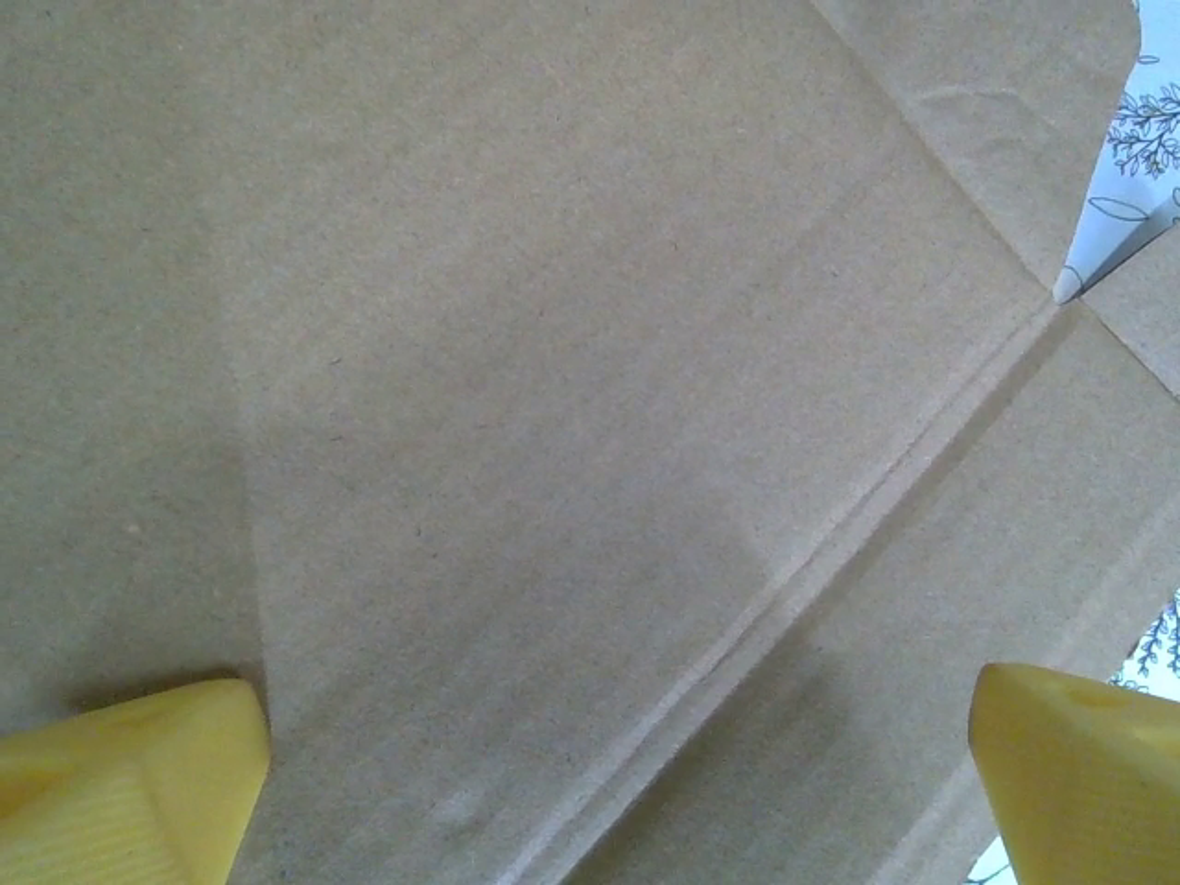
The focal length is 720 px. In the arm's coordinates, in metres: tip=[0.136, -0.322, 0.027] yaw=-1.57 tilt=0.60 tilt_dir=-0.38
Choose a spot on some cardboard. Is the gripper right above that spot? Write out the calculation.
Cardboard: pixel (519, 382)
Spot straight below the gripper: (585, 682)
Error right in the image ≈ -0.009 m
Error up in the image ≈ 0.045 m
Image right, in the arm's axes = (cos(yaw), sin(yaw)) = (cos(-1.57), sin(-1.57)) = (0.001, -1.000)
Image up, in the arm's axes = (-sin(yaw), cos(yaw)) = (1.000, 0.001)
Move = error right × image right + error up × image up = -0.009 × (0.001, -1.000) + 0.045 × (1.000, 0.001) = (0.045, 0.009) m
New position = tip + move = (0.136, -0.322) + (0.045, 0.009) = (0.181, -0.313) m
Length of the move = √(0.045² + 0.009²) = 0.046 m
Lined up (within 0.02 m)? 0.046 ≥ 0.02, so no
